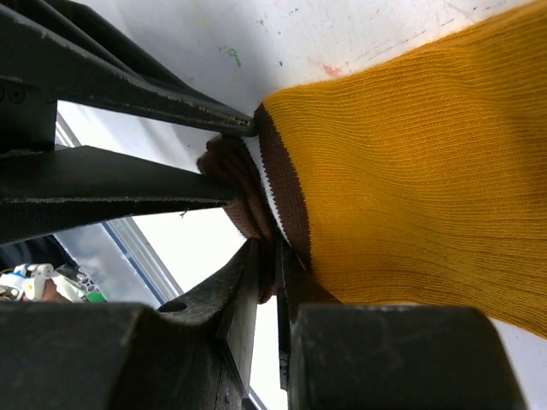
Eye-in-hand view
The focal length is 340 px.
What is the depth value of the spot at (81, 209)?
98 mm
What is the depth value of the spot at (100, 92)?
88 mm
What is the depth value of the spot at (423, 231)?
98 mm
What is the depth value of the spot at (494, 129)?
74 mm
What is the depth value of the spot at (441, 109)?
79 mm
